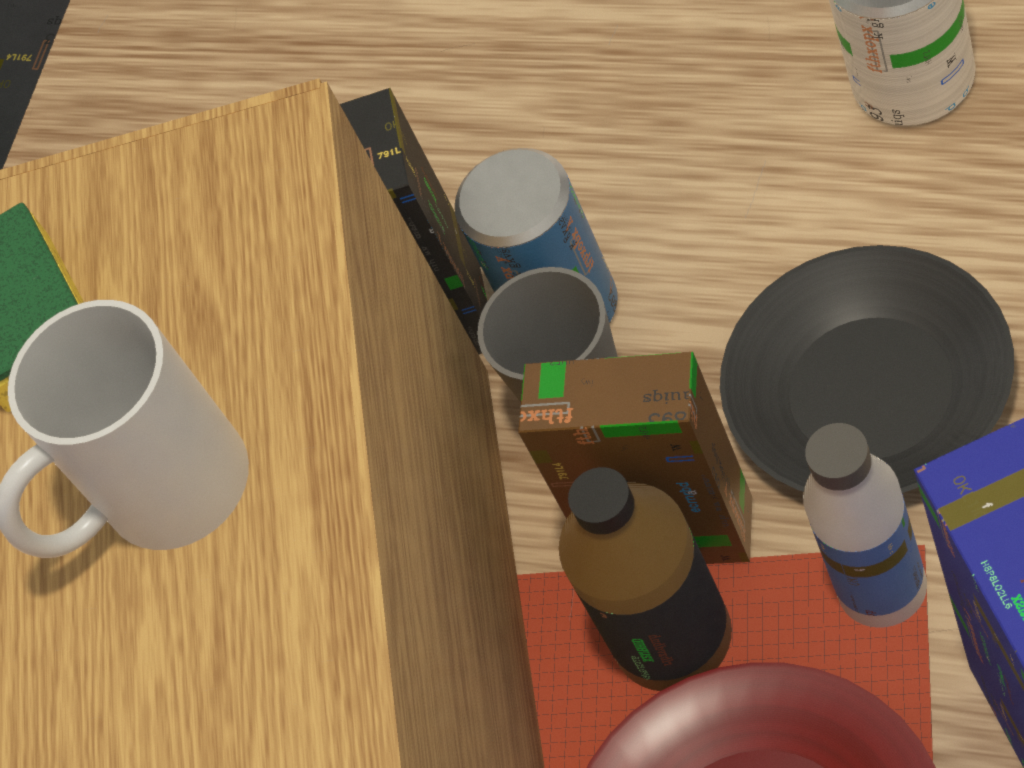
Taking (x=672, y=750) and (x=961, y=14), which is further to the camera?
(x=961, y=14)

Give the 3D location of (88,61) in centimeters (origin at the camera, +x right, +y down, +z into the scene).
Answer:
(-28.9, -22.0, 162.4)

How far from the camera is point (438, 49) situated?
1.54m

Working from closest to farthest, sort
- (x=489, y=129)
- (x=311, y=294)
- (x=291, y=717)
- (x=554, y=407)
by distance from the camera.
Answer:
(x=291, y=717)
(x=311, y=294)
(x=554, y=407)
(x=489, y=129)

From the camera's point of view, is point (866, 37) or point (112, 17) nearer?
point (866, 37)

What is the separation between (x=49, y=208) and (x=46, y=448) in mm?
224

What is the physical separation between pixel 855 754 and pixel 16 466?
465 mm

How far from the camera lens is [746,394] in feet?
4.36

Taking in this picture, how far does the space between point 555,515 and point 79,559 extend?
0.35m

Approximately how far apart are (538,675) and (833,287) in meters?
0.28

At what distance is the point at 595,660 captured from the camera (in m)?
1.29

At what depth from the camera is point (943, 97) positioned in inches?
54.68

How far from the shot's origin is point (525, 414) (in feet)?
3.90

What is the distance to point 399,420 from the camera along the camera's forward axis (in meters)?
1.13

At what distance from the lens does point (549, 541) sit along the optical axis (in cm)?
133.5

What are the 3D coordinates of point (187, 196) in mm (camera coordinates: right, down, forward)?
(-158, -91, 1156)

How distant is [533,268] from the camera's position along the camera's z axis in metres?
1.32
